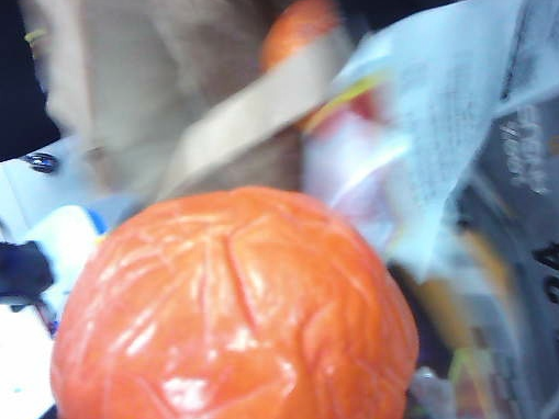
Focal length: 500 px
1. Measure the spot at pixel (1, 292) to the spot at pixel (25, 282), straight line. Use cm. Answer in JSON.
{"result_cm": 2.6}
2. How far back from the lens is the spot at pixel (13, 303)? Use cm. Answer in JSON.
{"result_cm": 48.9}
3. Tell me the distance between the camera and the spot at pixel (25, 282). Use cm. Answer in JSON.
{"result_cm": 49.3}
